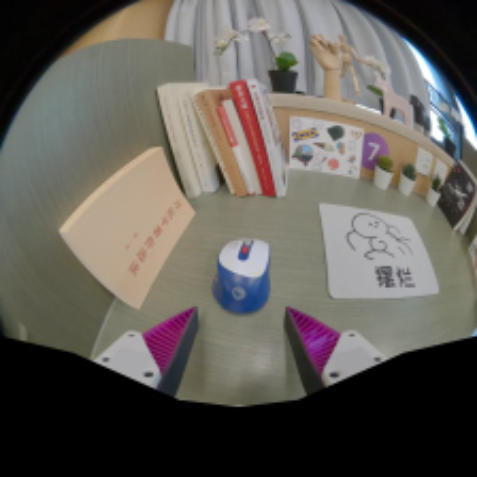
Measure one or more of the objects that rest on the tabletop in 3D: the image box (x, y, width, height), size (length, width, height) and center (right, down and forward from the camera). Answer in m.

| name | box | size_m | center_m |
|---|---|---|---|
| blue and white mouse | [213, 238, 57, 75] | [0.092, 0.068, 0.040] | [0.004, 0.044, 0.229] |

